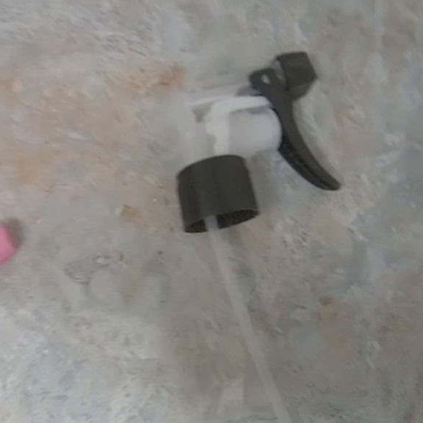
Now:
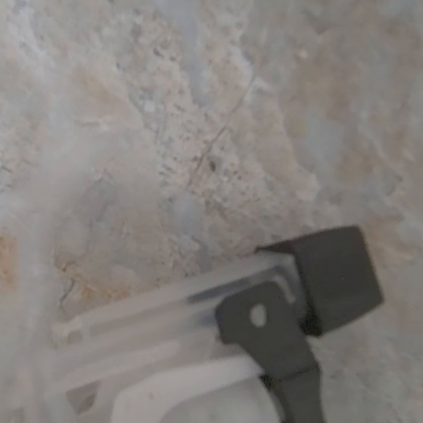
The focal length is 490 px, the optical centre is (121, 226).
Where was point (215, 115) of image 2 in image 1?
[281, 46]
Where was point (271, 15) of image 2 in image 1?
[313, 14]
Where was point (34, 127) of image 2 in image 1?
[206, 31]
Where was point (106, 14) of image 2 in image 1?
out of view
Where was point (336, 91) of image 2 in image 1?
[335, 50]
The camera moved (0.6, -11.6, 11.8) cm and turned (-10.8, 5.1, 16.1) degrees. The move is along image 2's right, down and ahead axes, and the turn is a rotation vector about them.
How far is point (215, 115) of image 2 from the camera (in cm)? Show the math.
In image 1: (281, 46)
Lens distortion: small, but non-square pixels can throw off triangulation
Estimated depth ~ 9.8 cm
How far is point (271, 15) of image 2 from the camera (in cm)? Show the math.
In image 1: (313, 14)
Lens distortion: small, but non-square pixels can throw off triangulation
Estimated depth ~ 9.8 cm
